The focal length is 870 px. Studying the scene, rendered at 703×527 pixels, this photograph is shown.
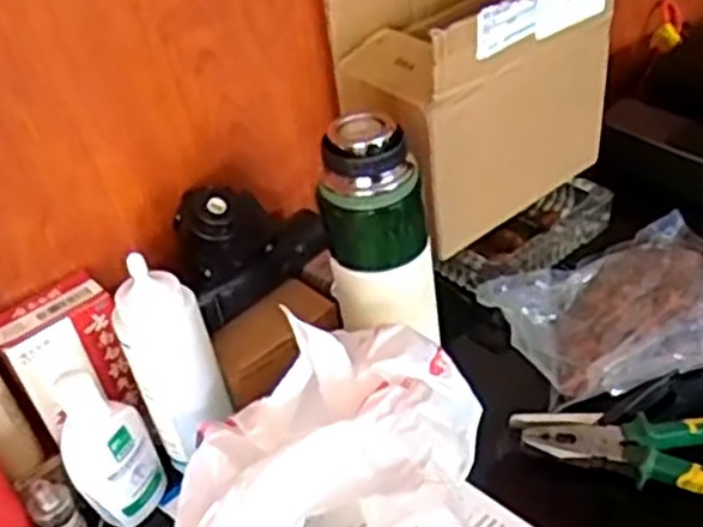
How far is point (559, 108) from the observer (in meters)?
0.686

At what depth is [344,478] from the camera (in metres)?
0.427

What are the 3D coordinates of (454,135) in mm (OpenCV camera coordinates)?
(73, -89, 616)

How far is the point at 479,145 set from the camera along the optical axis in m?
0.638

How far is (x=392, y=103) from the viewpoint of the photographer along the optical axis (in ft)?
2.030

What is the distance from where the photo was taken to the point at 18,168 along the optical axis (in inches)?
21.71

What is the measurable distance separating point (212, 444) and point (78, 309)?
138 millimetres

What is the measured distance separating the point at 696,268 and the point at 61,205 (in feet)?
1.444

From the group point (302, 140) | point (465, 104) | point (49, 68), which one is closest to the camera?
point (49, 68)

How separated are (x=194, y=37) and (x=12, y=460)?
0.975ft

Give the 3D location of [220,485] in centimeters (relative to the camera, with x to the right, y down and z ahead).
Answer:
(-7.2, 12.4, 48.9)

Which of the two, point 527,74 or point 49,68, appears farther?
point 527,74

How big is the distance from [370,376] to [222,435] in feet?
0.312

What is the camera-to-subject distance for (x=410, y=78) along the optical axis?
62.2 cm

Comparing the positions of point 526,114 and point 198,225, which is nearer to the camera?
point 198,225

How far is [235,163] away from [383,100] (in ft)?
0.381

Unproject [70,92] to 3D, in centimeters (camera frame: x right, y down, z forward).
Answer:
(-16.8, -10.2, 55.2)

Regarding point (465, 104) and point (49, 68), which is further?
point (465, 104)

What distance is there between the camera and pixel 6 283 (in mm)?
569

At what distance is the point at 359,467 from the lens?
0.432 metres

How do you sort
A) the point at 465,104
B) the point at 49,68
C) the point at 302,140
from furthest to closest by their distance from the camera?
the point at 302,140
the point at 465,104
the point at 49,68

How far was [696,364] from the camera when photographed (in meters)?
0.592
